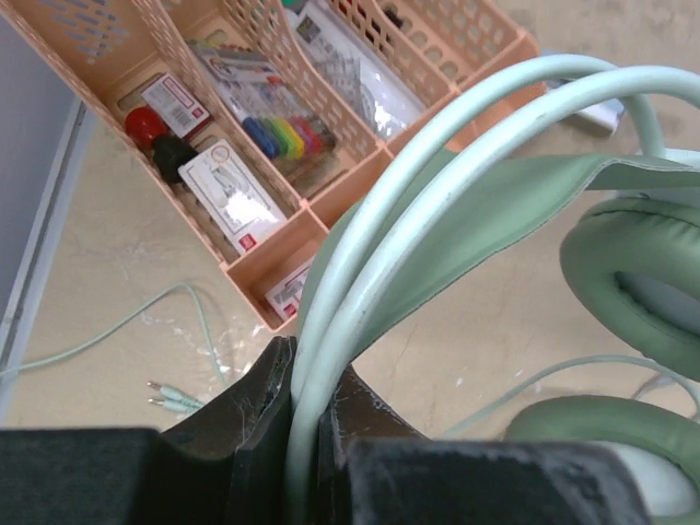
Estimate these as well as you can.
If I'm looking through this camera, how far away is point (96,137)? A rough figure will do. Maybe 48 cm.
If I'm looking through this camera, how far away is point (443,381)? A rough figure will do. Maybe 43 cm.
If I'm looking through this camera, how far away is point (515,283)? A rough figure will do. Maybe 45 cm.
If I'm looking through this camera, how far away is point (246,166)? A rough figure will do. Maybe 43 cm.
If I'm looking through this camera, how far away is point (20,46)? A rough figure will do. Maybe 45 cm.
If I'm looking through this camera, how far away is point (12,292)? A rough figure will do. Maybe 47 cm.
